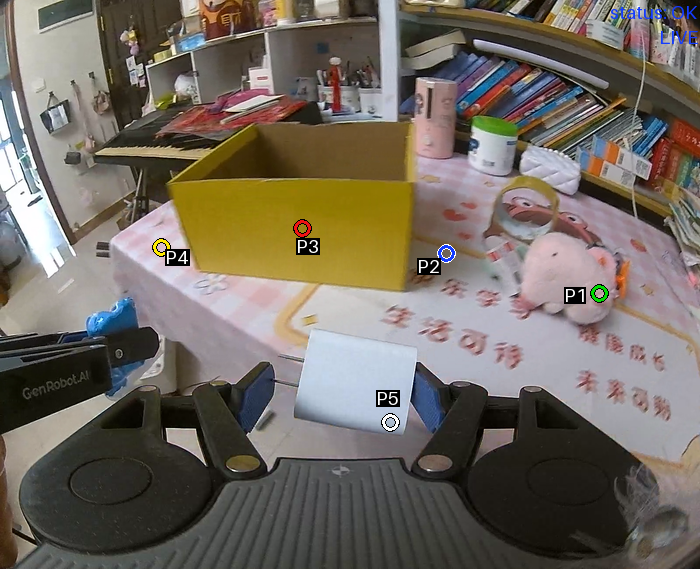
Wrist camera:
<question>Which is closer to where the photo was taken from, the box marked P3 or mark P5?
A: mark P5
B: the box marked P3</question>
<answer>A</answer>
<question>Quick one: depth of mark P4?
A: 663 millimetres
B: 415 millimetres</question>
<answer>B</answer>
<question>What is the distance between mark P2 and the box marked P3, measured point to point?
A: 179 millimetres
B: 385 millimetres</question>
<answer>A</answer>
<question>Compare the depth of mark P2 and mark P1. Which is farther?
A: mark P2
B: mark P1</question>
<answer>A</answer>
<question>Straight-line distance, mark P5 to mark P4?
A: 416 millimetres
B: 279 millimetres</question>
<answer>A</answer>
